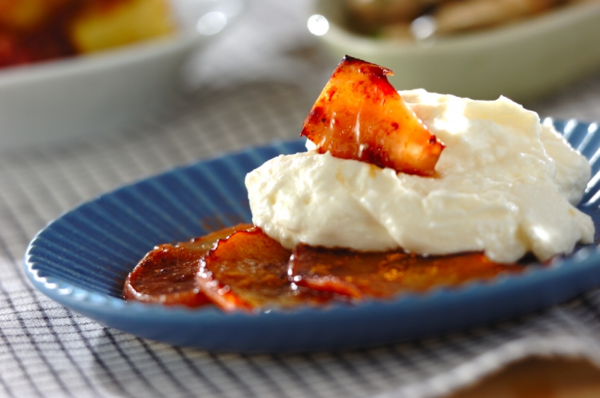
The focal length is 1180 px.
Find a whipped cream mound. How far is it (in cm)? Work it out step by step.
Location: (449, 207)
Edges: (251, 204), (587, 177)
Apparent span = √((587 - 251)² + (204 - 177)²) = 337 px
Actual span ≈ 9.1 cm
Depth = focal length × actual span / apparent span = 1180 × 9.1 / 337 = 31.9 cm
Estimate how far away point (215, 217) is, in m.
0.398
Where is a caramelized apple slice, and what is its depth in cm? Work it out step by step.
Location: (387, 271)
Edges: (290, 269), (522, 269)
Apparent span = 522 - 290 = 232 px
Actual span ≈ 5.9 cm
Depth = focal length × actual span / apparent span = 1180 × 5.9 / 232 = 30.0 cm
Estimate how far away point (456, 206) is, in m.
0.313
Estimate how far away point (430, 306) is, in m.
0.273
